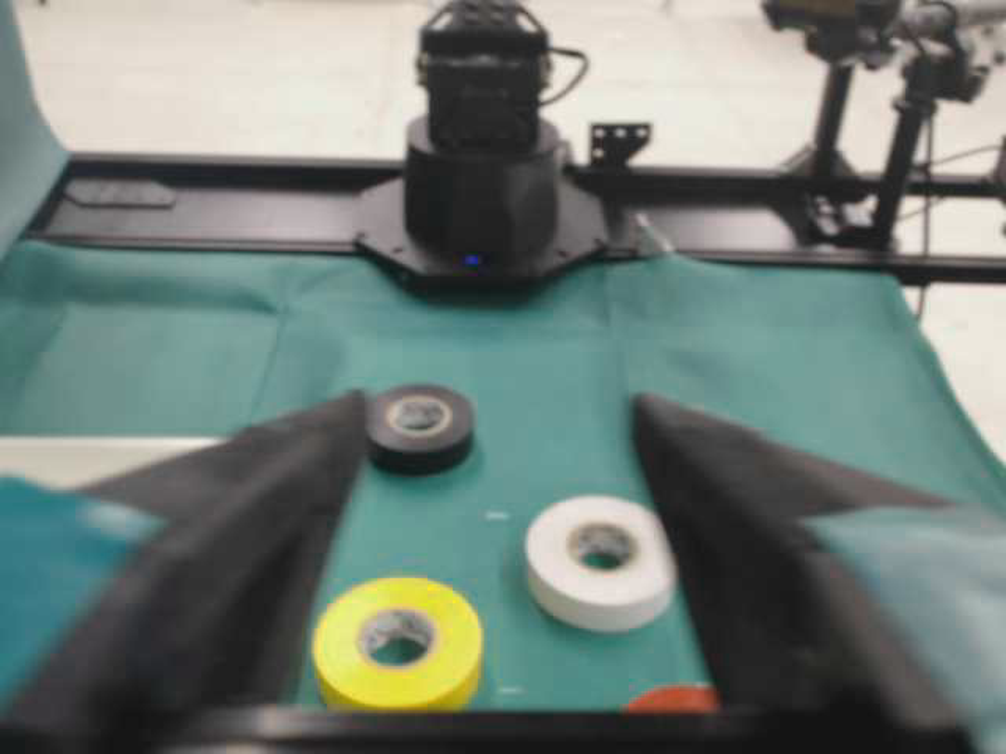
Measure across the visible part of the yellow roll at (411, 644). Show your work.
Physical size ≈ 7.6 cm
Opposite edges: (313, 644), (481, 644)
Size in pixels = 481 - 313 = 168 px
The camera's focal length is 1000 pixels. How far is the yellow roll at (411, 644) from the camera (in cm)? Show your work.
Distance from the camera = focal length × physical size / size in pixels = 1000 × 7.6 / 168 = 45.2 cm
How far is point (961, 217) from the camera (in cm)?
122.0
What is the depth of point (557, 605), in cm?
49.4
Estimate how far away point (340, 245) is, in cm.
79.2
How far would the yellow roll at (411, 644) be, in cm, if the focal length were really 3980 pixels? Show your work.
Distance from the camera = focal length × physical size / size in pixels = 3980 × 7.6 / 168 = 180.0 cm
